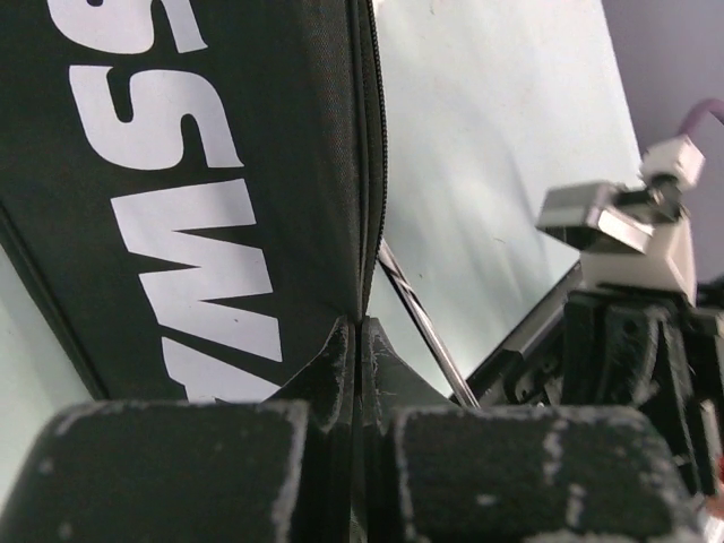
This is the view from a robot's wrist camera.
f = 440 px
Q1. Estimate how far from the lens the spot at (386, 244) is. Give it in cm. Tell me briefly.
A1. The depth is 31.6 centimetres.

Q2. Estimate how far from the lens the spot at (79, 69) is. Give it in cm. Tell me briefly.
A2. The depth is 18.3 centimetres.

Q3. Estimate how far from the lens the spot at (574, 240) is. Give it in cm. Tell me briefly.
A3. The depth is 22.9 centimetres.

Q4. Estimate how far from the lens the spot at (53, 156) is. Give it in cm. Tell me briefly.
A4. The depth is 19.0 centimetres.

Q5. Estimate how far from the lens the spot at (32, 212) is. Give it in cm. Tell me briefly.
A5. The depth is 19.3 centimetres.

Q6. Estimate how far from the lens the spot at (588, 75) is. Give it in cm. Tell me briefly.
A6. The depth is 46.5 centimetres.

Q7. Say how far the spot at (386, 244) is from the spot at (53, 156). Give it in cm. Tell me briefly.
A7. It's about 19.8 centimetres.

